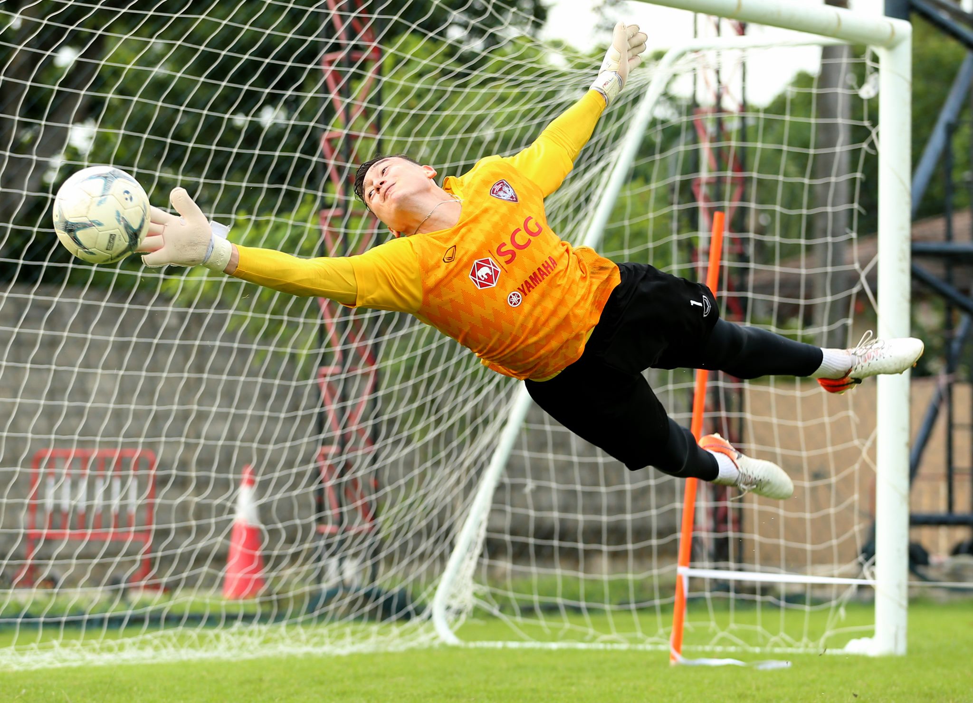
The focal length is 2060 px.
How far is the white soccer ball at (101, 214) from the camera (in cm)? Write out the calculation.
Endpoints: (101, 165), (101, 263)
Real size ~ 28.5 cm
Size in pixels = 263 - 165 = 98 px
Distance from the camera = focal length * real size / size in pixels = 2060 * 28.5 / 98 = 599.1 cm
